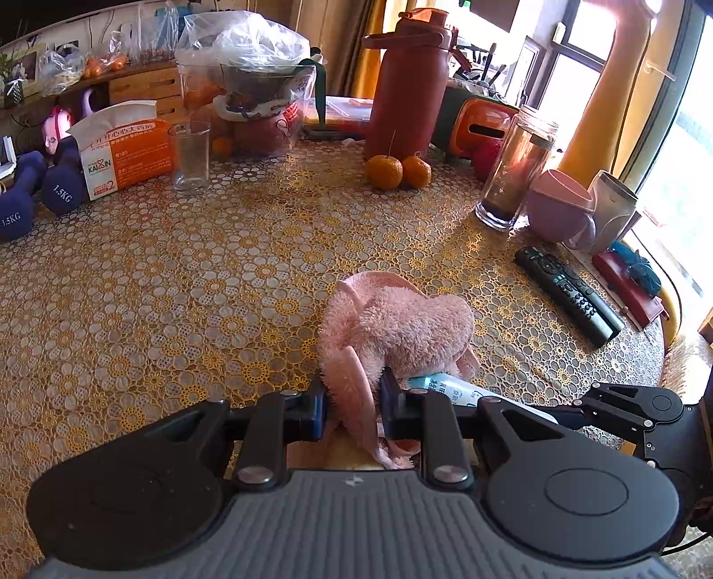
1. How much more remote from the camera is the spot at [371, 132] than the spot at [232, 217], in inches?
Depth difference is 4.7 in.
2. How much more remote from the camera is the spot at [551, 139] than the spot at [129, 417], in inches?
Depth difference is 5.9 in.
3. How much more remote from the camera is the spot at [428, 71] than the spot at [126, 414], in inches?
Depth difference is 7.6 in.
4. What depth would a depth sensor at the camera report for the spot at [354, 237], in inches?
I'd estimate 13.9 in.
